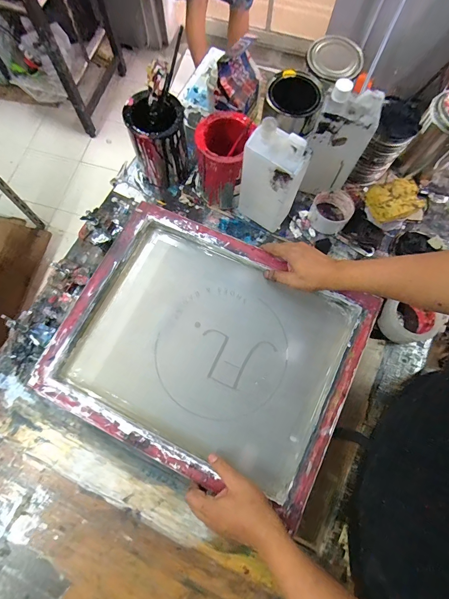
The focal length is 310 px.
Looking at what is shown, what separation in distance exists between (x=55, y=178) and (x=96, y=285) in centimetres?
139.5

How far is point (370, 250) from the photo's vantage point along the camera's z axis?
25.40 inches

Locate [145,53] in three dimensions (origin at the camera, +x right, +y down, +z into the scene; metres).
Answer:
(-0.489, -1.521, 1.947)

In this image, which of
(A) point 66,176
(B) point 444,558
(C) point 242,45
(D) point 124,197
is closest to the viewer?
(B) point 444,558

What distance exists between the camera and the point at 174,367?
1.844 feet

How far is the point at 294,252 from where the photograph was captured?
1.740 ft

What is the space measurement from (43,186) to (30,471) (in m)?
1.53

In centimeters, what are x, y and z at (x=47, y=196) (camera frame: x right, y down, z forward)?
(-92.7, -54.1, 164.3)

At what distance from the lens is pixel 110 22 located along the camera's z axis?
1772 mm

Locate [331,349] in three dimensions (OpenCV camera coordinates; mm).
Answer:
(198, 92, 561)

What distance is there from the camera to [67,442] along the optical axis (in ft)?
1.81

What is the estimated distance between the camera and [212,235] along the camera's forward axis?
1.994 feet

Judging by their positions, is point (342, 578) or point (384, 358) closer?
point (342, 578)

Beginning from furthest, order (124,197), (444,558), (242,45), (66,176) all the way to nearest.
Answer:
(66,176) > (124,197) > (242,45) > (444,558)

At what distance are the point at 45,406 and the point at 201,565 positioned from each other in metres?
0.39

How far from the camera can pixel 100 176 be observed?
1712 millimetres

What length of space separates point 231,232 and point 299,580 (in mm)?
582

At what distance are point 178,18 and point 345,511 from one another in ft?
8.07

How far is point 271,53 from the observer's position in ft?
6.19

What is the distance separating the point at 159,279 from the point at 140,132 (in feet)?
0.88

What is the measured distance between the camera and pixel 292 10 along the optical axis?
5.736 feet

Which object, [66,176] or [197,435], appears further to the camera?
[66,176]

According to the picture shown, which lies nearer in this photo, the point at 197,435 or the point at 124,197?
the point at 197,435
